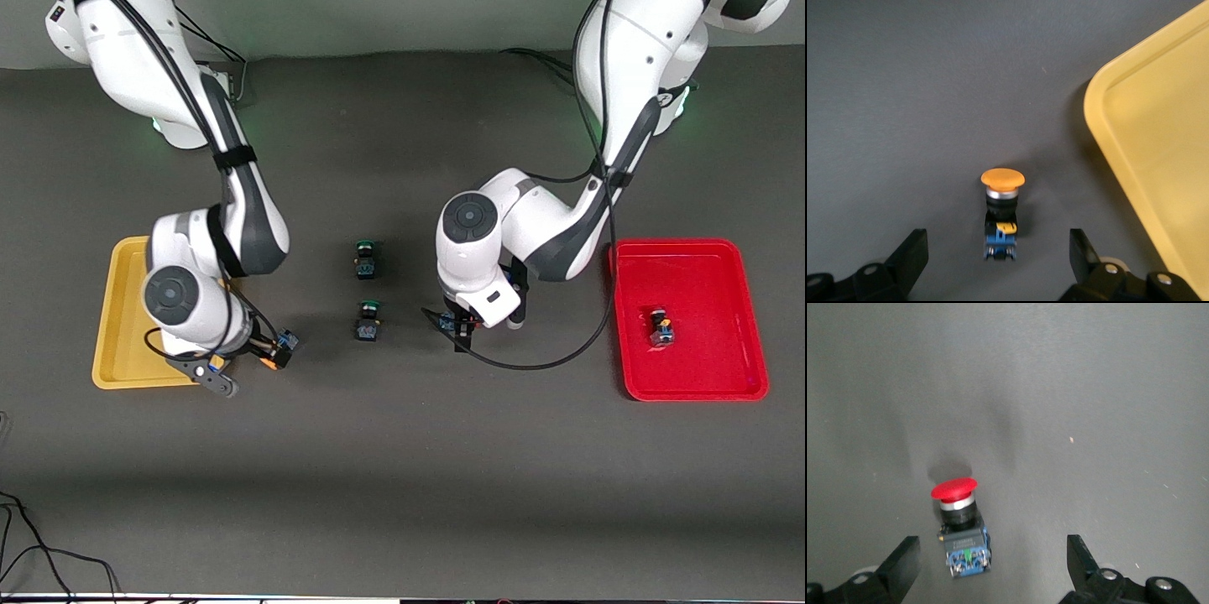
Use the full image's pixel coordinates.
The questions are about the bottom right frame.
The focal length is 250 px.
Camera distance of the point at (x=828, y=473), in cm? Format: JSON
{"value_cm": 22.5}
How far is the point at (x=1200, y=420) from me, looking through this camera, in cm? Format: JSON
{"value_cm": 23.9}
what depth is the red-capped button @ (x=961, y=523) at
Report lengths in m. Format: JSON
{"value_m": 0.206}
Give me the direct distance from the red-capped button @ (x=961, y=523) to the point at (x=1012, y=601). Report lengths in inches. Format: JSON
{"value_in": 4.2}
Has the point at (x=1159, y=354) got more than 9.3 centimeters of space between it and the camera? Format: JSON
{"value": true}
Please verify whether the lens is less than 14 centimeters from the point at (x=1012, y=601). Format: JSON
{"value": false}
